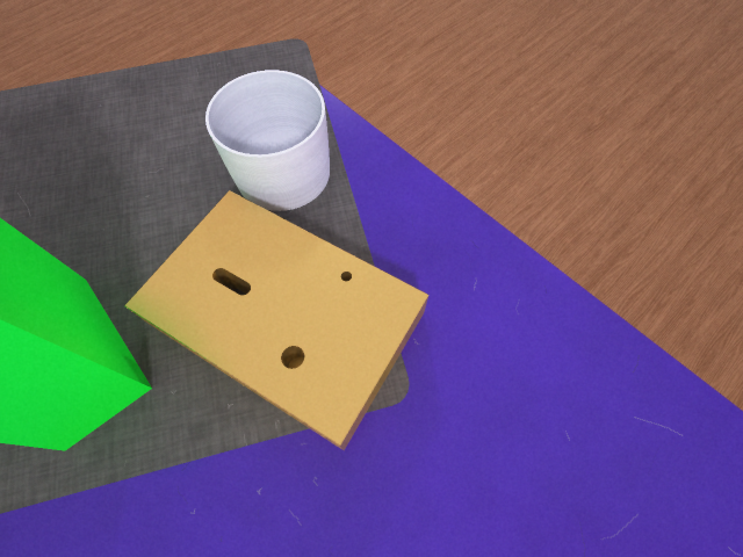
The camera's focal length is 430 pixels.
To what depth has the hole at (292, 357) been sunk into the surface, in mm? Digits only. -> 21
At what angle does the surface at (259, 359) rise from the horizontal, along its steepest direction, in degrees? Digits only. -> 0
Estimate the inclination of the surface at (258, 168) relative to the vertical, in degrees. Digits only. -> 1
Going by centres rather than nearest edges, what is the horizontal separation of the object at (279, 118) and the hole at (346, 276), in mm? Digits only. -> 111
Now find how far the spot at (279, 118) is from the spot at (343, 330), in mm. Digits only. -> 173
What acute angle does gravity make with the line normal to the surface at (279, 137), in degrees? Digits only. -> 1
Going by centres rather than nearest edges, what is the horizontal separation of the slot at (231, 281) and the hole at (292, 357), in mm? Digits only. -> 58
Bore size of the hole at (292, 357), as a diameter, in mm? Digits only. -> 12
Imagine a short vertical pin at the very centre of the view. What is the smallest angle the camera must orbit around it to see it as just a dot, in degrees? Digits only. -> 26
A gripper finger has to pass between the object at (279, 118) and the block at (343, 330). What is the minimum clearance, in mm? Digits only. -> 10
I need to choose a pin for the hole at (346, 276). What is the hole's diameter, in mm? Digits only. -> 6
